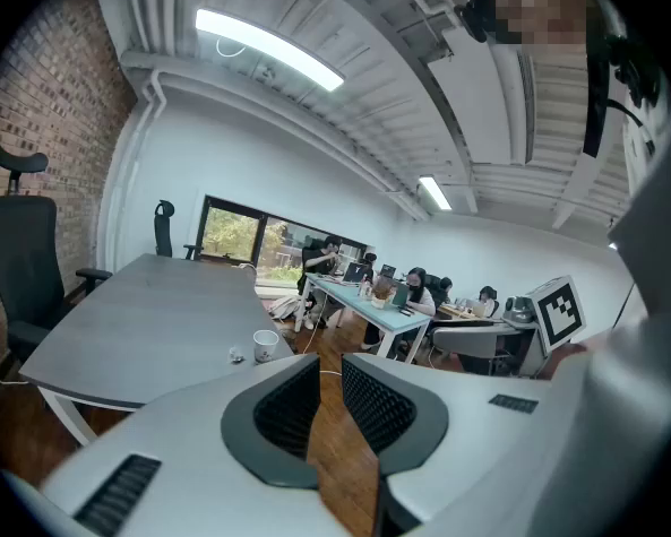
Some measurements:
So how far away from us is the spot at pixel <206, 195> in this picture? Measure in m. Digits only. 1.719
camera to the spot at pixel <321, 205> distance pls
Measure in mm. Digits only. 2826
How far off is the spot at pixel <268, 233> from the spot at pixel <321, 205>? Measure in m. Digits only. 1.017
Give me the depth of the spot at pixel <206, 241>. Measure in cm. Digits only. 200.1
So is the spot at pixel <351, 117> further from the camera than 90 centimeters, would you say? Yep.
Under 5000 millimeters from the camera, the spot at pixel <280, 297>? Yep.
